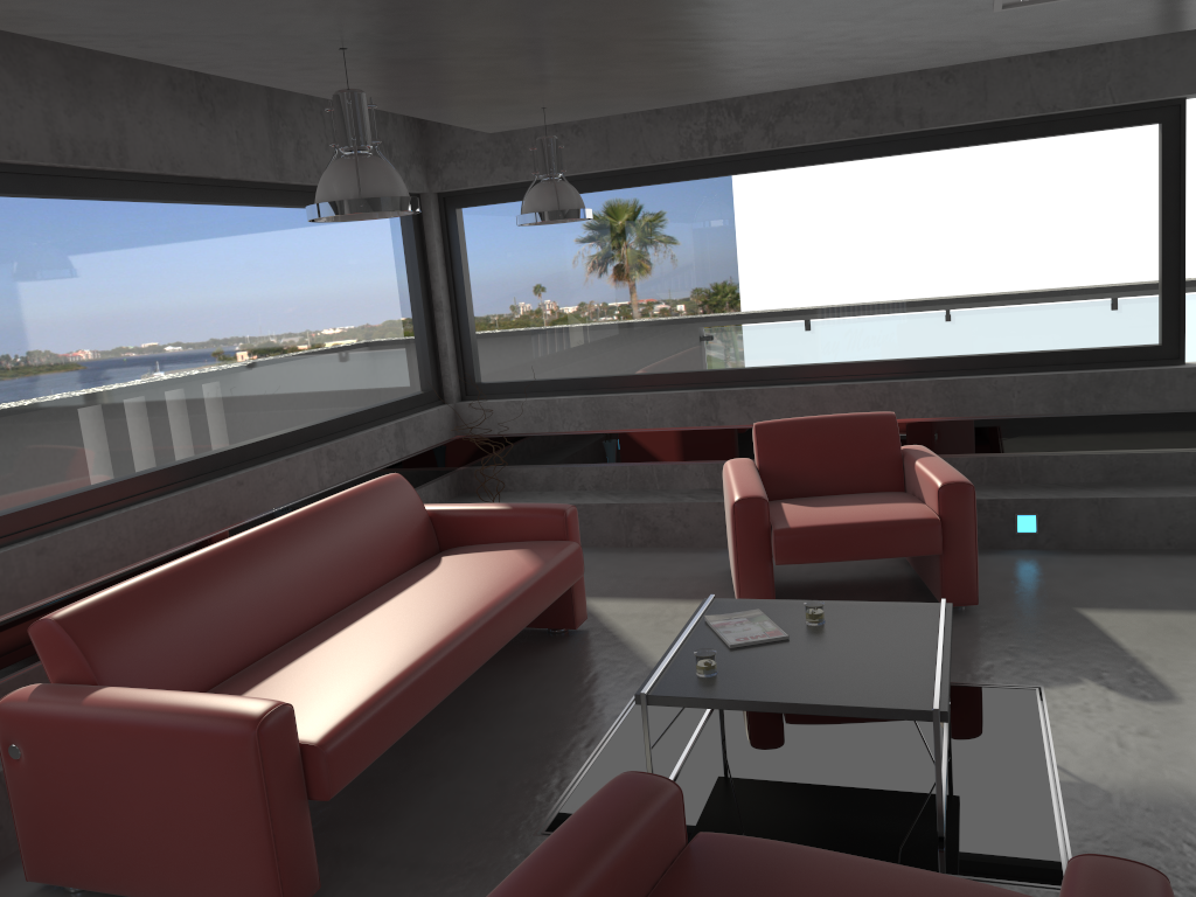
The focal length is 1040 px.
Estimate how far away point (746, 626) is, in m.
3.944
